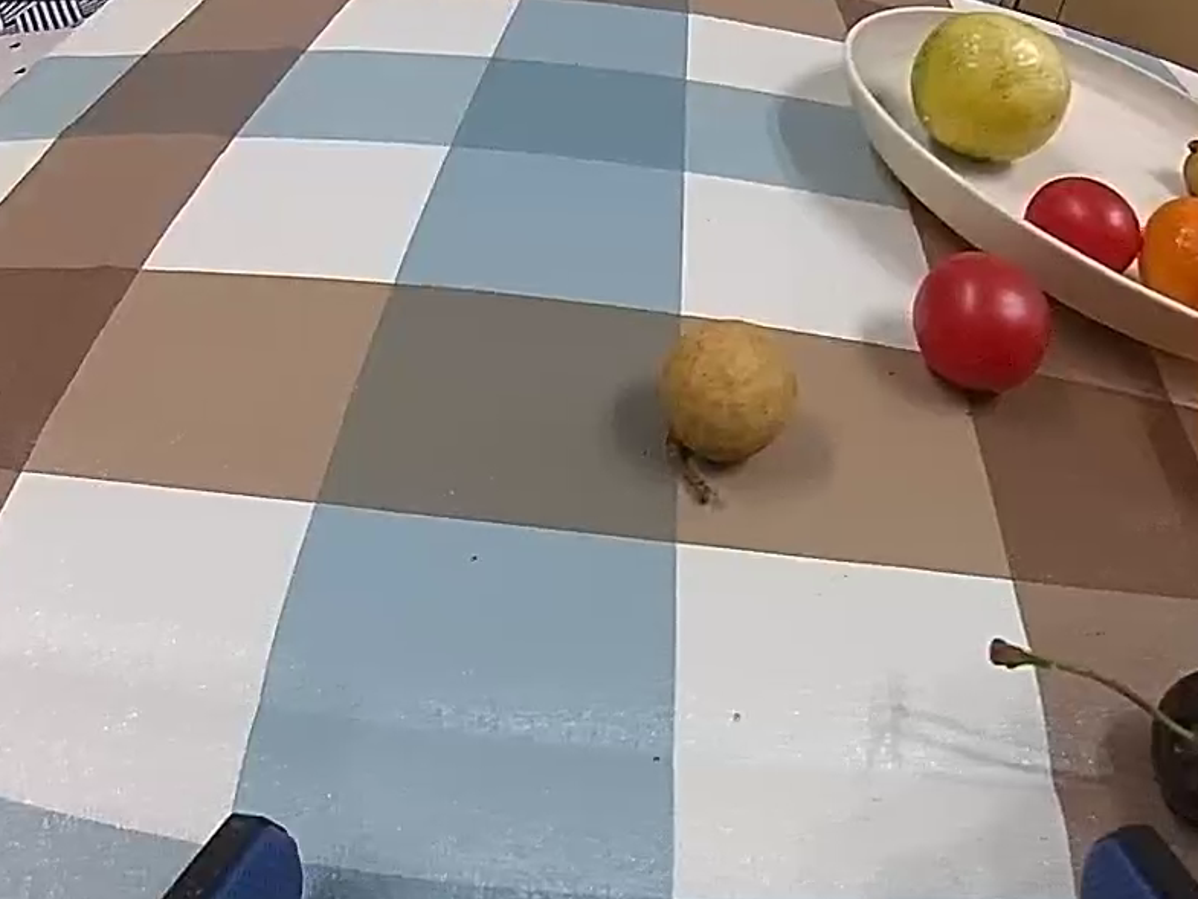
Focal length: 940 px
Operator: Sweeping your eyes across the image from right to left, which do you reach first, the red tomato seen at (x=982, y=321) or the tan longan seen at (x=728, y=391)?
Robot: the red tomato
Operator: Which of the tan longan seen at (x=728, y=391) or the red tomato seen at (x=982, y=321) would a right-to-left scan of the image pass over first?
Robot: the red tomato
